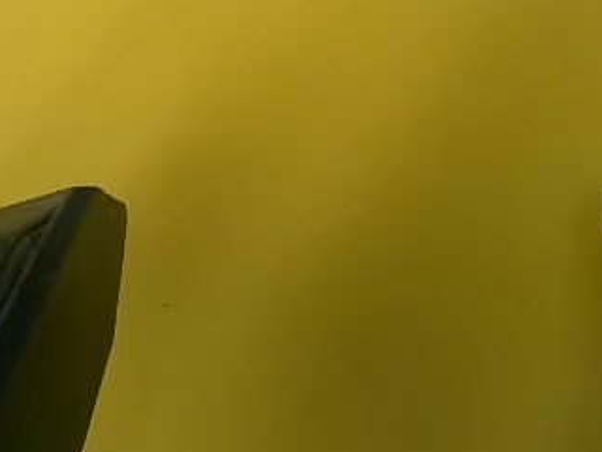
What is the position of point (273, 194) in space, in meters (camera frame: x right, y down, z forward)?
(-0.004, -0.005, 0.110)

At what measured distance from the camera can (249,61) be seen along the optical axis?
12.1 cm

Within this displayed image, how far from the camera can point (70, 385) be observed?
0.256 feet

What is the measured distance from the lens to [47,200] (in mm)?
85

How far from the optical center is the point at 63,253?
7.5 cm

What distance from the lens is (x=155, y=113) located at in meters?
0.121

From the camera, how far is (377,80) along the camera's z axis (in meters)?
0.115

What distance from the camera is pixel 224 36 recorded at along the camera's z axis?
0.403ft

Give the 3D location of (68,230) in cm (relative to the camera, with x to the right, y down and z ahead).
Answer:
(-2.4, 0.0, 7.9)

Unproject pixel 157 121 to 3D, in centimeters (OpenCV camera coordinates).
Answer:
(-2.4, -1.7, 12.1)

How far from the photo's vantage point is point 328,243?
10.4 centimetres

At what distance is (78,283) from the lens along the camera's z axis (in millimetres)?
80
